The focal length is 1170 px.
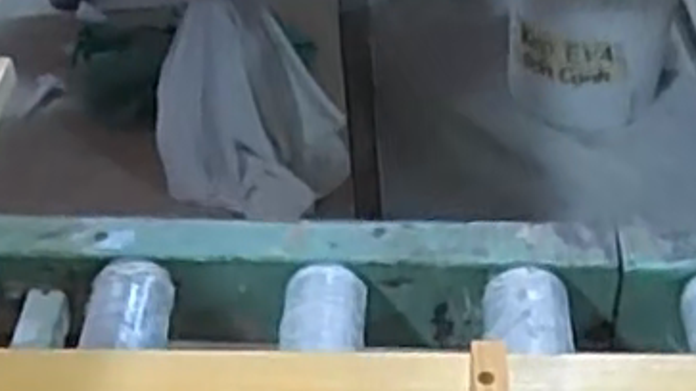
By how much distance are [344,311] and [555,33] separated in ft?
4.004

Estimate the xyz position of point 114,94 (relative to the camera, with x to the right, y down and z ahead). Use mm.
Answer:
(-384, -166, 1903)

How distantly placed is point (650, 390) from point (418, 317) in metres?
0.218

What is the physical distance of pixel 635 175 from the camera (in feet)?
6.615

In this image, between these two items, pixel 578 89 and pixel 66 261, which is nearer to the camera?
pixel 66 261

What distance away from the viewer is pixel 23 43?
197.3 centimetres

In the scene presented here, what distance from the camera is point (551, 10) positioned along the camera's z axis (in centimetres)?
193.5

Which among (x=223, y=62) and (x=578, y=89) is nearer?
(x=223, y=62)

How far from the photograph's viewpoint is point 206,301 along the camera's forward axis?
92.0 centimetres

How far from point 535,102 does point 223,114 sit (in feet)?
2.207

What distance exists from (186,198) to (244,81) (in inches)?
8.67

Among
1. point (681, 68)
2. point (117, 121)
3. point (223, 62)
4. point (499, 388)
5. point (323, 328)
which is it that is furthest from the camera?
point (681, 68)

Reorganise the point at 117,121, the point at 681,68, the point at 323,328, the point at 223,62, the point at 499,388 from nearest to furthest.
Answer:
the point at 499,388
the point at 323,328
the point at 223,62
the point at 117,121
the point at 681,68

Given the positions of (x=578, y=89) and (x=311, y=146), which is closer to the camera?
(x=311, y=146)

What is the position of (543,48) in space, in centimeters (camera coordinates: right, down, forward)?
(32.5, -24.4, 199.5)

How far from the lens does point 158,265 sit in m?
0.891

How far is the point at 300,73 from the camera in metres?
1.700

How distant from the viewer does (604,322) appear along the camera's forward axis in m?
0.905

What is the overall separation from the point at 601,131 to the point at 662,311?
123.9cm

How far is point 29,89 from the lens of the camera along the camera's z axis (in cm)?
196.9

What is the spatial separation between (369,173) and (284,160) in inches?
5.97

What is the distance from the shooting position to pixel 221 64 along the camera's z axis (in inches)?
64.03

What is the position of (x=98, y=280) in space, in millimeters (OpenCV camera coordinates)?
(-191, 65, 883)
